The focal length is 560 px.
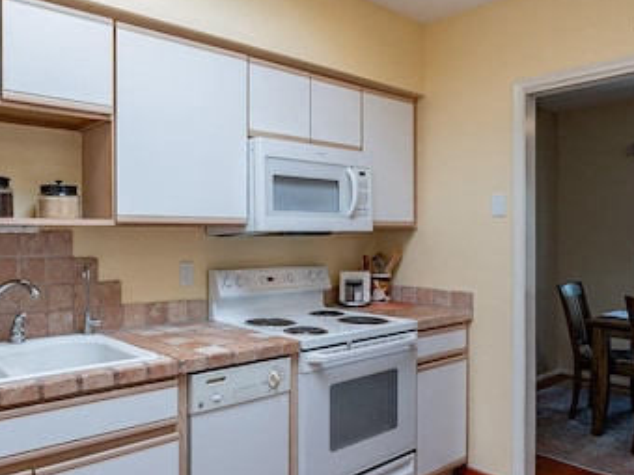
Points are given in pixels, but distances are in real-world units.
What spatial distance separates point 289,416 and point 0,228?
1.22 metres

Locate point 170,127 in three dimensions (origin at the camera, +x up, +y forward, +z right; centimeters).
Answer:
(40, 200, -54)

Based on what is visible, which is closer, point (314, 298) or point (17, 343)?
point (17, 343)

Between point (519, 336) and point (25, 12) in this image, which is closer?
point (25, 12)

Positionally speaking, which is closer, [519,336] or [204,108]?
[204,108]

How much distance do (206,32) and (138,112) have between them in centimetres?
42

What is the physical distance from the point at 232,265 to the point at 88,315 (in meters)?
0.75

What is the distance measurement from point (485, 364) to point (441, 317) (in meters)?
0.38

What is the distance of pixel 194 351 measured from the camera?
1822 mm

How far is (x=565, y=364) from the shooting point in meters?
5.30

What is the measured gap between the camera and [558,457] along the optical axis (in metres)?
3.38

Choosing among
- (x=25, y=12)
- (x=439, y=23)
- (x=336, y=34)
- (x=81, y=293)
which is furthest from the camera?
(x=439, y=23)

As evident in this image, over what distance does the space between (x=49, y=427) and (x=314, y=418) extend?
1.01 m

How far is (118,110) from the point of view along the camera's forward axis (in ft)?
6.06

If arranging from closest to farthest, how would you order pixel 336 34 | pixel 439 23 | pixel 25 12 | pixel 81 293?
pixel 25 12, pixel 81 293, pixel 336 34, pixel 439 23

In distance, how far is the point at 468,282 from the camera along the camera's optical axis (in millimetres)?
2977

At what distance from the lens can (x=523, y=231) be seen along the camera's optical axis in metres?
2.76

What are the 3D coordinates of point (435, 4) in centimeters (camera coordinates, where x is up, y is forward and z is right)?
(116, 289, 57)

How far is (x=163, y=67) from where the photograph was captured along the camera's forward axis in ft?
6.46

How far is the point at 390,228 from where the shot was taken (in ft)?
10.1

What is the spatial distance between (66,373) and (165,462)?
44 centimetres

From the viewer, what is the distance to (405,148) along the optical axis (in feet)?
10.1

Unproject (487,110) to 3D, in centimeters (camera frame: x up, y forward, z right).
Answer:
(62, 290, 82)
